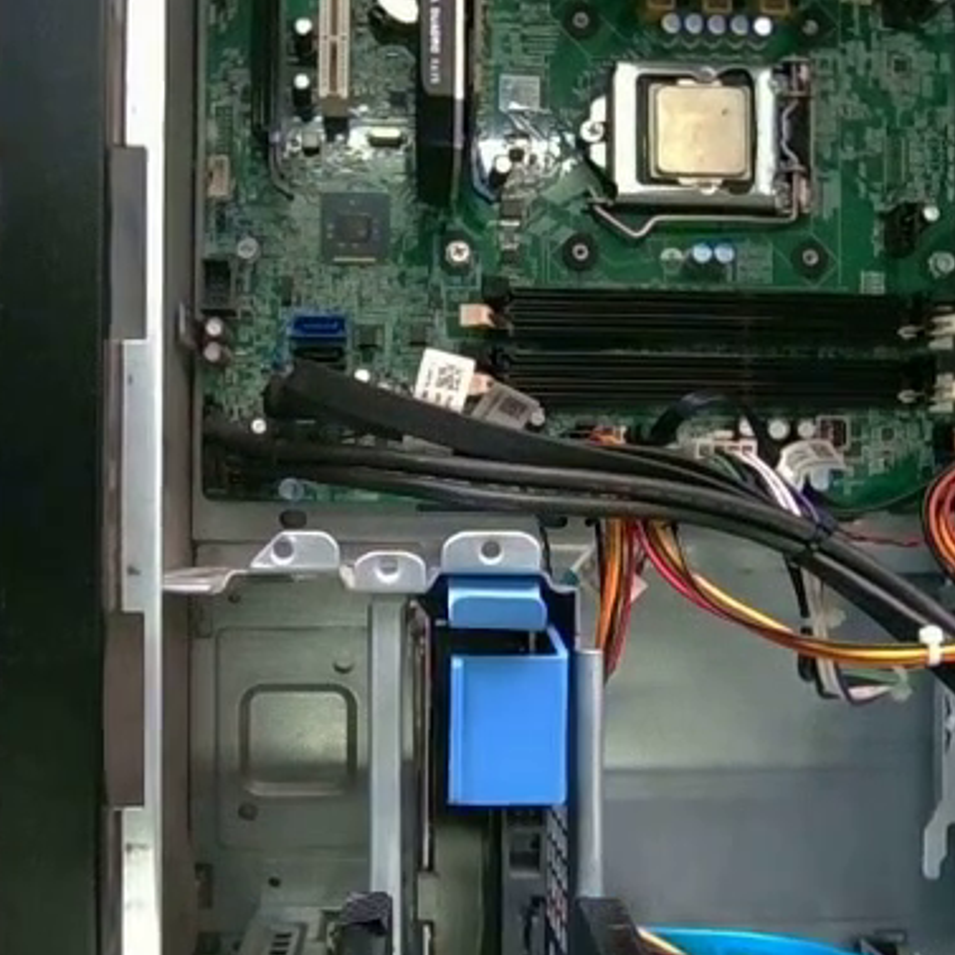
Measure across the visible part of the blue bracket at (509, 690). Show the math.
Physical span ~ 3.9 cm
Edge pixels: (509, 581), (509, 806)
Span in pixels = 806 - 581 = 225 px
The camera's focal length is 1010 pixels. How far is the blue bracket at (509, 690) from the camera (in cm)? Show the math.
Distance from the camera = focal length * physical span / span in pixels = 1010 * 3.9 / 225 = 17.5 cm
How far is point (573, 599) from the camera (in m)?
0.184
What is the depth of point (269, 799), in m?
0.324
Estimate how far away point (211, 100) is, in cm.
31.2
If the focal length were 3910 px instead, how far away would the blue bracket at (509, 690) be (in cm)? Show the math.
Distance from the camera = focal length * physical span / span in pixels = 3910 * 3.9 / 225 = 67.8 cm
